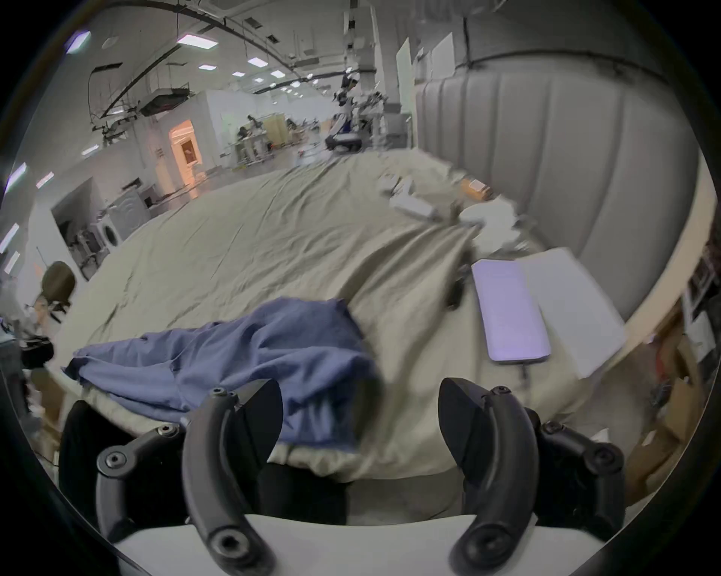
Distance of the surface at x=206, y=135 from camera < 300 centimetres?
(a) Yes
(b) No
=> (b)
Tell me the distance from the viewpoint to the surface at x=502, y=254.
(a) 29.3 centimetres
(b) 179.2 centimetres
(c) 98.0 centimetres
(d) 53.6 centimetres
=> (a)
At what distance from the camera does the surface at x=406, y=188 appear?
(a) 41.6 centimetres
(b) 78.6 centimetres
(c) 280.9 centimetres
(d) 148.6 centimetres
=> (a)
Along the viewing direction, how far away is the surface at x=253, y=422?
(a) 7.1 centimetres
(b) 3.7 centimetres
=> (a)
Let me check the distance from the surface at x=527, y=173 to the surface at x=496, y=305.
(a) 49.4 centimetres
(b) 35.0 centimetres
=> (b)
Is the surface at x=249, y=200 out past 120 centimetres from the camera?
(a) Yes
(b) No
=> (b)
